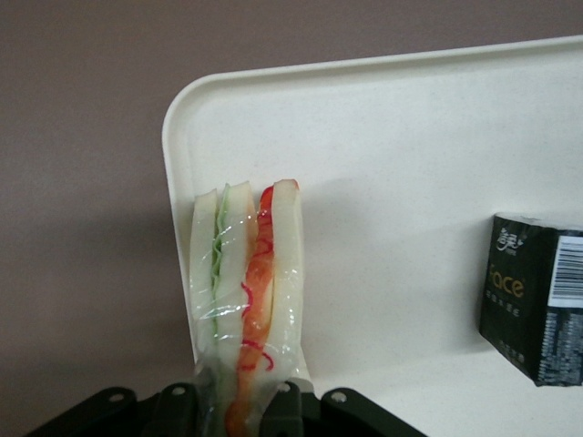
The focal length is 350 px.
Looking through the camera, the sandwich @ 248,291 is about 13.0cm away.
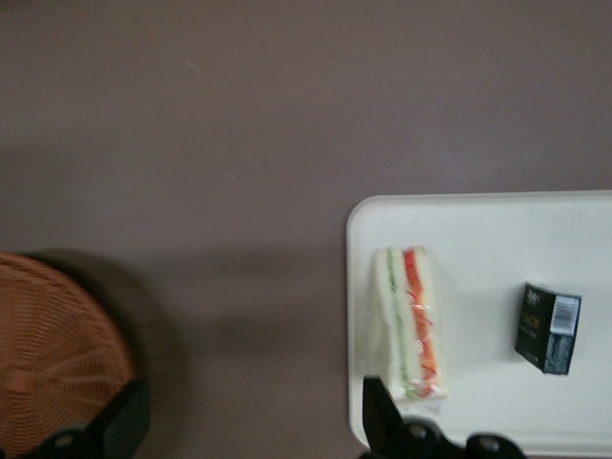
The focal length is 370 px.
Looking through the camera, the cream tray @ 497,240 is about 37.8cm away.
